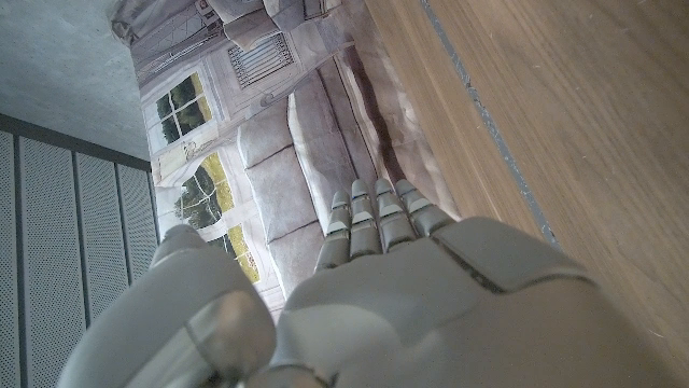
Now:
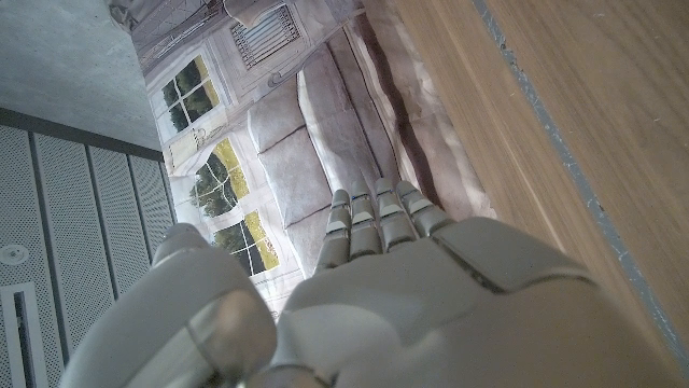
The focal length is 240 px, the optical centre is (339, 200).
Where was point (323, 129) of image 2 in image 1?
[310, 149]
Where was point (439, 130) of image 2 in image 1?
[420, 156]
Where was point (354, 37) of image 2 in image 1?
[343, 66]
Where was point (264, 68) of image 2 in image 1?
[257, 88]
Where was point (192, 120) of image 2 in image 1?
[183, 133]
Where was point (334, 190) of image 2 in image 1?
[317, 207]
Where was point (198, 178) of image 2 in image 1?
[184, 190]
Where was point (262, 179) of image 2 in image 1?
[247, 194]
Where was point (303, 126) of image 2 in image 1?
[290, 145]
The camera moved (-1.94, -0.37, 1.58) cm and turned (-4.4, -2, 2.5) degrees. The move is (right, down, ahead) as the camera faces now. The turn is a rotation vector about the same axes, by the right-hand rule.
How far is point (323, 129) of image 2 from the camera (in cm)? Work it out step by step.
Same point in image 1: (310, 149)
Lens distortion: small
Without the rotation = (310, 149) rotated by (4.4, 2, -2.5) degrees = (315, 131)
Disparity in x = 315 - 323 = -8 px, too small to triangulate
Estimated depth: about 55.9 cm
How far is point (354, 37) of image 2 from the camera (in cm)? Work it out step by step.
Same point in image 1: (343, 66)
Lens distortion: small, but non-square pixels can throw off triangulation
Estimated depth: about 58.3 cm
